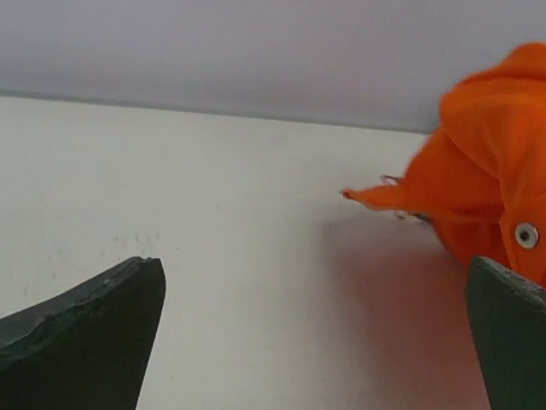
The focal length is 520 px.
distance camera the point at <294, 176>
Give it in centimeters. A rough figure will do. Answer: 66 centimeters
I want to know how far the point at <362, 168> is from the camera. Give it in centimeters. A rough figure will do. Answer: 70 centimeters
Between the point at <533, 28> and the point at <256, 381>, which is at greater depth? Answer: The point at <533, 28>
